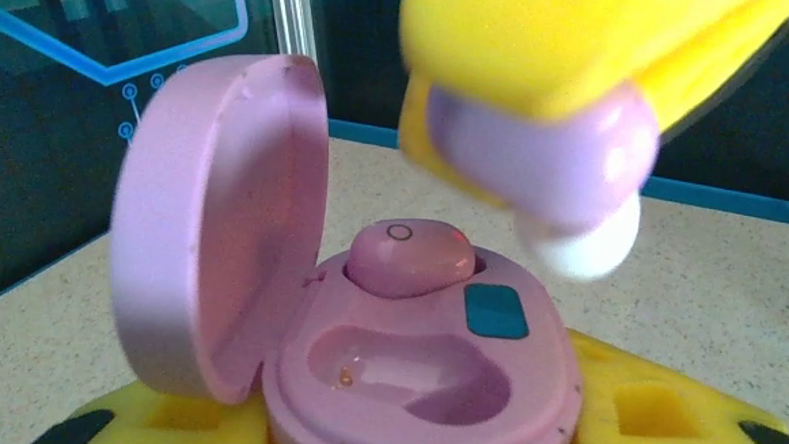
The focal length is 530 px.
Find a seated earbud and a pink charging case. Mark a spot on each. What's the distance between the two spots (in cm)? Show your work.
Seated earbud: at (398, 260), depth ≈ 7.9 cm
Pink charging case: at (408, 359), depth ≈ 6.6 cm
Gap across the image ≈ 1.0 cm
Depth gap = 7.9 − 6.6 = 1.3 cm
Total distance = √(gap across the image² + depth gap²) = √(1.0² + 1.3²) = 1.6 cm
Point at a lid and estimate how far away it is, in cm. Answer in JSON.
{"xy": [245, 216], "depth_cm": 7.2}
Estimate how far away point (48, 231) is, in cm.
53.1
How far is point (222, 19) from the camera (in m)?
0.67
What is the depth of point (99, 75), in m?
0.55
